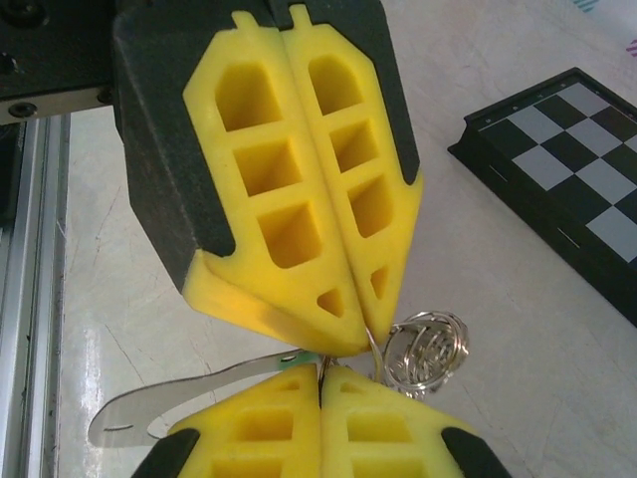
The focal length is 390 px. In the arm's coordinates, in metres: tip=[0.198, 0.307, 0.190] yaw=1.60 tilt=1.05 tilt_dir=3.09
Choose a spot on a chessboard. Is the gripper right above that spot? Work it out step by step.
Chessboard: at (562, 189)
Spot straight below the gripper: (320, 387)
Error right in the image: about 0.227 m
Error up in the image: about 0.193 m
Image right, in the arm's axes = (cos(yaw), sin(yaw)) = (cos(1.60), sin(1.60)) = (-0.029, 1.000)
Image up, in the arm's axes = (-sin(yaw), cos(yaw)) = (-1.000, -0.029)
Move = error right * image right + error up * image up = 0.227 * (-0.029, 1.000) + 0.193 * (-1.000, -0.029) = (-0.200, 0.221) m
New position = tip + move = (0.198, 0.307) + (-0.200, 0.221) = (-0.002, 0.528) m
Length of the move = sqrt((-0.200)^2 + 0.221^2) = 0.298 m
Lined up (within 0.02 m)? 0.298 >= 0.02, so no
